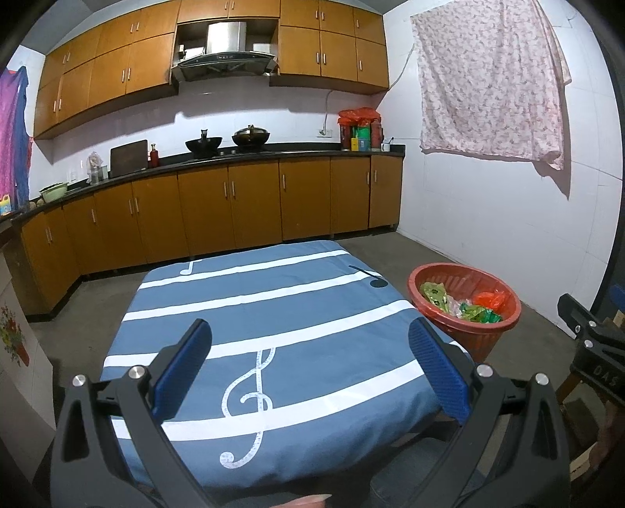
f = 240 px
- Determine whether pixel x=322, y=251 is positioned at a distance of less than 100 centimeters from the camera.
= Yep.
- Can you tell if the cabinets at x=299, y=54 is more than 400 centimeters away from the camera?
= Nope.
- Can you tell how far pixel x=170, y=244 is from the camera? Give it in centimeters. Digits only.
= 162.7
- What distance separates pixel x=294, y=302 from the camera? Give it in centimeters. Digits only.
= 43.9
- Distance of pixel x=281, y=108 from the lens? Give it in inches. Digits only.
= 79.3
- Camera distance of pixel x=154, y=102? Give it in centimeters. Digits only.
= 154.3
